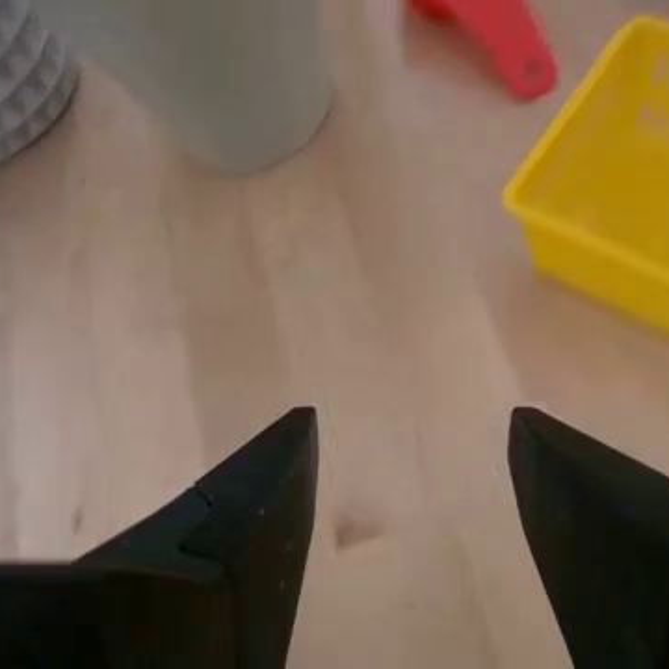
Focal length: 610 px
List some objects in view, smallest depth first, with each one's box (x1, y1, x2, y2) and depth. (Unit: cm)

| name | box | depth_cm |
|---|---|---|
| gray cup | [37, 0, 331, 175] | 27.6 |
| red plastic utensil | [409, 0, 558, 100] | 31.9 |

